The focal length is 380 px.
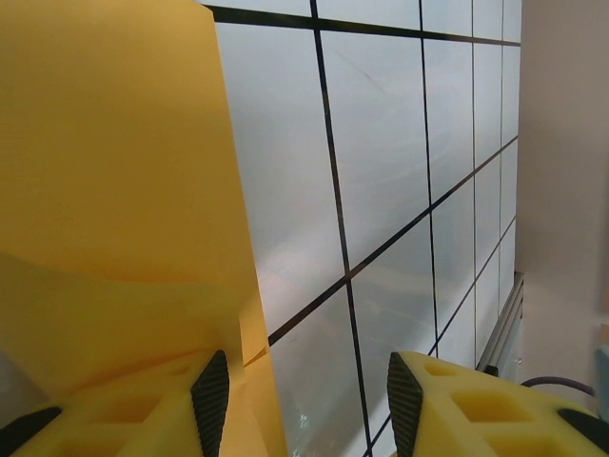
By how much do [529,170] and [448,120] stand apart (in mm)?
335

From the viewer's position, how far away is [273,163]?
0.400 ft

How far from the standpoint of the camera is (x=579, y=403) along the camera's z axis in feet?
1.878

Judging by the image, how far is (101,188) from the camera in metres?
0.075

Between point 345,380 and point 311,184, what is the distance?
0.304 ft

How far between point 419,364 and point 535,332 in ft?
2.039

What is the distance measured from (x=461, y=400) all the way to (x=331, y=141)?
10.3 cm

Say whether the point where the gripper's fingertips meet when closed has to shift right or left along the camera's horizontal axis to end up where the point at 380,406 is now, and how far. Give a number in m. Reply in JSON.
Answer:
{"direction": "right", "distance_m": 0.040}

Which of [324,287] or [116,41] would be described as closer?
[116,41]

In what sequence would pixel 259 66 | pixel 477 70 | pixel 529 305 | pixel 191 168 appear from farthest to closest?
pixel 529 305 > pixel 477 70 > pixel 259 66 > pixel 191 168

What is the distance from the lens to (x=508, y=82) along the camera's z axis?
385mm

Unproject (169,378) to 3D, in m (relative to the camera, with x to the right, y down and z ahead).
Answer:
(-0.027, 0.030, 0.075)

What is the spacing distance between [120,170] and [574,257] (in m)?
0.606

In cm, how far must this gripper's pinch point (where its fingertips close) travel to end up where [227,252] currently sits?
3.7

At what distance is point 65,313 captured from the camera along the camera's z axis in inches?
2.76

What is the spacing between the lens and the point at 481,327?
1.248 feet

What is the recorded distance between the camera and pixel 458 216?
285 mm

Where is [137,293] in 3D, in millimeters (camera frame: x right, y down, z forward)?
(-35, 13, 80)

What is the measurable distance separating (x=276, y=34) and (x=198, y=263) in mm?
76

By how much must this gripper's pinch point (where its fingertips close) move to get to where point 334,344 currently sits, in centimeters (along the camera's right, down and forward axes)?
(1.2, 1.4, 6.7)

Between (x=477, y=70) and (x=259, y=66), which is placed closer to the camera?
(x=259, y=66)

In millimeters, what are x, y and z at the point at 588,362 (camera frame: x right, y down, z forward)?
(425, 195, 554)

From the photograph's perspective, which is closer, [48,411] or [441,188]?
[48,411]

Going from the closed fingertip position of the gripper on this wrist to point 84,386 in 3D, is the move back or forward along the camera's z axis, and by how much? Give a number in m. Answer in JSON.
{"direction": "back", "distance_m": 0.021}

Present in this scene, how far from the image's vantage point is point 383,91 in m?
0.176

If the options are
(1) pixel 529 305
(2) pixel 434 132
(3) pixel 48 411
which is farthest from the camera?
(1) pixel 529 305

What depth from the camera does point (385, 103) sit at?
17.9 centimetres
